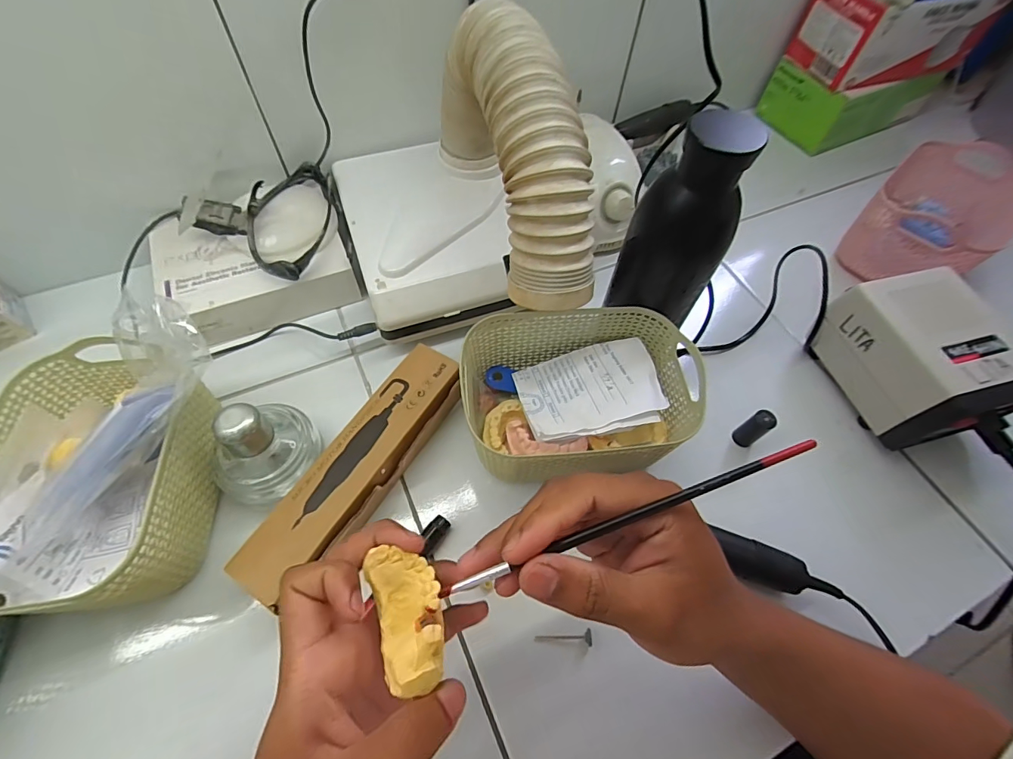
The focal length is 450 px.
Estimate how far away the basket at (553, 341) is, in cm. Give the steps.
Edge pixels: (461, 394), (706, 394)
True size ≈ 19.5 cm
Size in pixels = 706 − 461 = 245 px
Depth = focal length × true size ÷ size in pixels = 450 × 19.5 ÷ 245 = 35.8 cm
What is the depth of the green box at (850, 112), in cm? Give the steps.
Edge pixels: (759, 98), (917, 114)
True size ≈ 22.3 cm
Size in pixels = √((917 − 759)² + (114 − 98)²) = 159 px
Depth = focal length × true size ÷ size in pixels = 450 × 22.3 ÷ 159 = 63.1 cm
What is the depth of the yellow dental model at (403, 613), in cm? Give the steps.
Edge pixels: (393, 545), (425, 696)
True size ≈ 7.4 cm
Size in pixels = √((425 − 393)² + (696 − 545)²) = 154 px
Depth = focal length × true size ÷ size in pixels = 450 × 7.4 ÷ 154 = 21.6 cm
